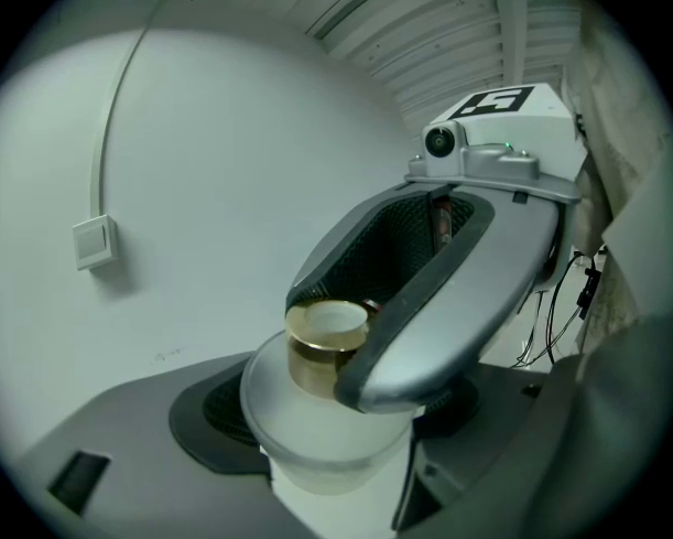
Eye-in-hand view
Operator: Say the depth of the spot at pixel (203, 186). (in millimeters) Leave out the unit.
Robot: 296
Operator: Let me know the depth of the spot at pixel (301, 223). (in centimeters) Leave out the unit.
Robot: 48.3
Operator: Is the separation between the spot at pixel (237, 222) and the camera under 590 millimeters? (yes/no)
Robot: yes
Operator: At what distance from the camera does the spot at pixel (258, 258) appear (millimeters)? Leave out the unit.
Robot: 395
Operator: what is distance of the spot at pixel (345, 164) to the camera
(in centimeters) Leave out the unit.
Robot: 62.4
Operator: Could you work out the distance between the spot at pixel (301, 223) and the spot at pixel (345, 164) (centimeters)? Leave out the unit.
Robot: 35.7
